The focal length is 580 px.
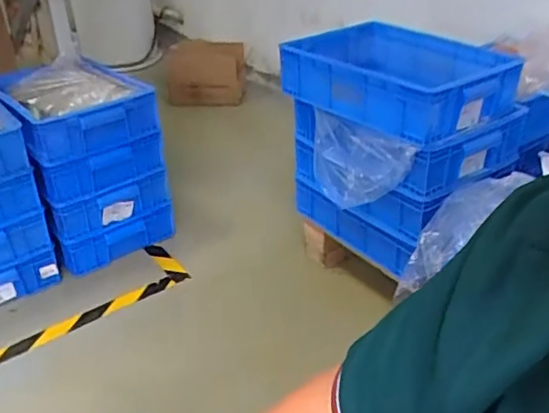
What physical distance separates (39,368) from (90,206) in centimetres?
37.6

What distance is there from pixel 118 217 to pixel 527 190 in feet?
4.222

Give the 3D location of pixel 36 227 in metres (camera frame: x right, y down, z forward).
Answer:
(-0.541, 0.048, 1.331)

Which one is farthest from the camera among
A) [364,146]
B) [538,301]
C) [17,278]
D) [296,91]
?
[17,278]

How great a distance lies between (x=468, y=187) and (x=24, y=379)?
98.6 cm

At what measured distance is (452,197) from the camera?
1.055m

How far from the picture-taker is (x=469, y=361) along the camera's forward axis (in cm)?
26.4

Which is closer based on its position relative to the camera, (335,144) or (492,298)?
(492,298)

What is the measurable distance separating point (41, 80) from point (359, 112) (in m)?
0.847

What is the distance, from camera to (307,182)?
53.17 inches

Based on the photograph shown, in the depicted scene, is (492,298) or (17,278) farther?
(17,278)

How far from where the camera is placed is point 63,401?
1306 mm

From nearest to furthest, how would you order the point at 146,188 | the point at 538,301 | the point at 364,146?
the point at 538,301, the point at 364,146, the point at 146,188

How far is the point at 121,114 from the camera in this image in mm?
1346

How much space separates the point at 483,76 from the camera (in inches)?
41.62

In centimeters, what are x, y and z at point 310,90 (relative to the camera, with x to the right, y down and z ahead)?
(7.4, -23.8, 119.4)

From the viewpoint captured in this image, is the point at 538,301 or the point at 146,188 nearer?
the point at 538,301

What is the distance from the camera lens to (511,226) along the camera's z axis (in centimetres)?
28.0

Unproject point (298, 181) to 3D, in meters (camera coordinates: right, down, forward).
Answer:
(0.058, -0.059, 1.385)

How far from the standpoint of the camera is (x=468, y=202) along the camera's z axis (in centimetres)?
101.0

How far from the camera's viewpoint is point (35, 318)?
4.529 ft

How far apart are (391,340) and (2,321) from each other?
1.223 metres

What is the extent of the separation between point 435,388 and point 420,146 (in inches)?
31.07
